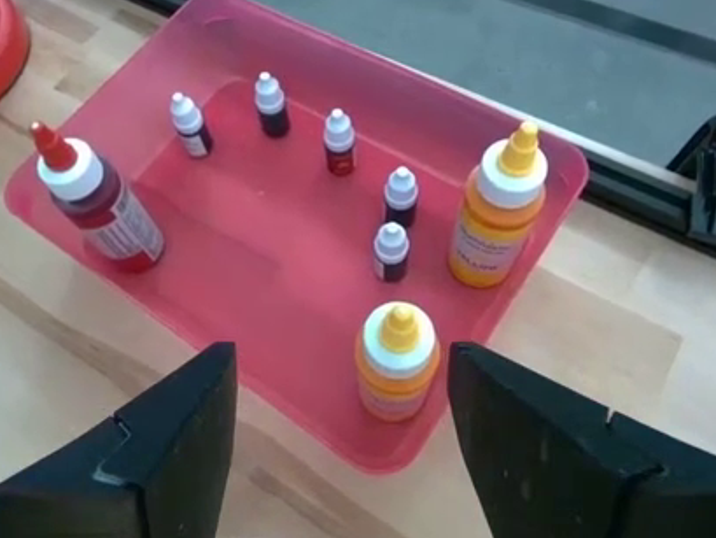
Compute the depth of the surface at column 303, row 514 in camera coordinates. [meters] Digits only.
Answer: 0.281
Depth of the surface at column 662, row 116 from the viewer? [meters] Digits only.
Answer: 1.418
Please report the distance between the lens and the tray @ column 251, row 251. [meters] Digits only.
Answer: 0.344
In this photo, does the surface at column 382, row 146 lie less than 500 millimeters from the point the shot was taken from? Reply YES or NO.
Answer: YES
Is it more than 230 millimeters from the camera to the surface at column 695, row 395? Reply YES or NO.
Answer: YES
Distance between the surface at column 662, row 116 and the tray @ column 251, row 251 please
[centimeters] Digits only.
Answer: 137.1
